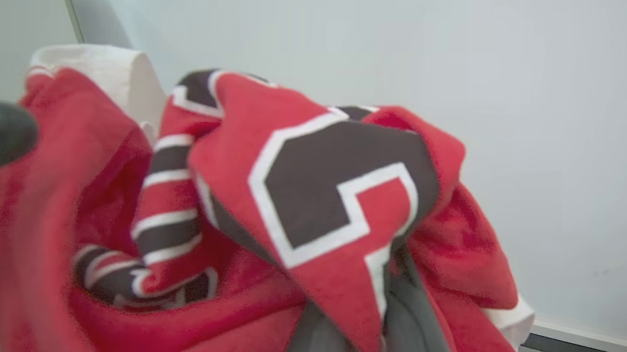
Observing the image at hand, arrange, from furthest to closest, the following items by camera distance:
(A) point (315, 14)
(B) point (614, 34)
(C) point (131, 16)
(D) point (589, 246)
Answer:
(C) point (131, 16), (A) point (315, 14), (D) point (589, 246), (B) point (614, 34)

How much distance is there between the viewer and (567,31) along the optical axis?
1.428 ft

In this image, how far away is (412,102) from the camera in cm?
59.7

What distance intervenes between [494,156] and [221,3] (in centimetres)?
59.6

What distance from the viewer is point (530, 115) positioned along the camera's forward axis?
49.4 centimetres

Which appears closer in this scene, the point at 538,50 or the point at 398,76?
the point at 538,50

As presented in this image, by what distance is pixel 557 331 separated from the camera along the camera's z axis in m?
0.573

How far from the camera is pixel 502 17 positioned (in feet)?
1.565

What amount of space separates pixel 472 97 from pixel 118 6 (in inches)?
33.27

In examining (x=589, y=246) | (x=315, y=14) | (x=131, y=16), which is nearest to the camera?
(x=589, y=246)

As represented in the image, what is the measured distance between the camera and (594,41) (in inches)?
16.55

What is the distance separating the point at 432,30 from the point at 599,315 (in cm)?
55.9

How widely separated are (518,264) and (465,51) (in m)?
0.377

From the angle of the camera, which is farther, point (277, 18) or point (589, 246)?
point (277, 18)

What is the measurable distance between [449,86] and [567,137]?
0.630 feet

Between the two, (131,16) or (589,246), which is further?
(131,16)

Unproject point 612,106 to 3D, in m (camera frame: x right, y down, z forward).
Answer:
(0.400, -0.098, 0.428)

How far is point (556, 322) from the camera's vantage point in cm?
57.9

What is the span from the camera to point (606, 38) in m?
0.411

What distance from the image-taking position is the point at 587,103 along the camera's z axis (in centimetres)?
44.6

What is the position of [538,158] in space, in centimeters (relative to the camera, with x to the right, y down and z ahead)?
(34.2, -2.9, 50.6)

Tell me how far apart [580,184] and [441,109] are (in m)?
0.243

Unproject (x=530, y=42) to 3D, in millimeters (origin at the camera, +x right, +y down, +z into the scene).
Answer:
(297, -187, 465)
